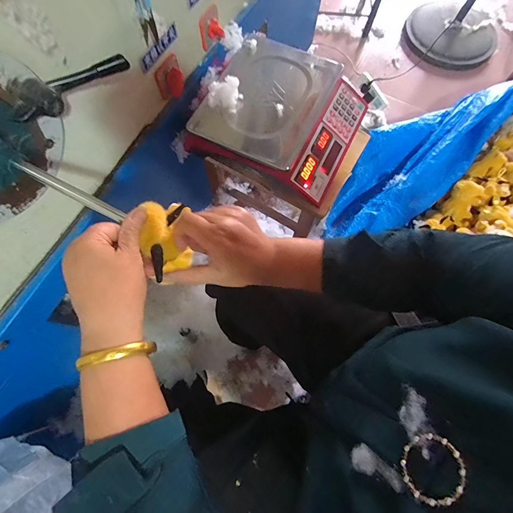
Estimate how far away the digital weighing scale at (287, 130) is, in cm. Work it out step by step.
Edges: (206, 93), (346, 154)
Physical span ≈ 32.2 cm
Span in pixels = √((346 - 206)² + (154 - 93)²) = 153 px
Focal length ≈ 300 px
Depth = focal length · physical span / span in pixels = 300 · 32.2 / 153 = 63.1 cm
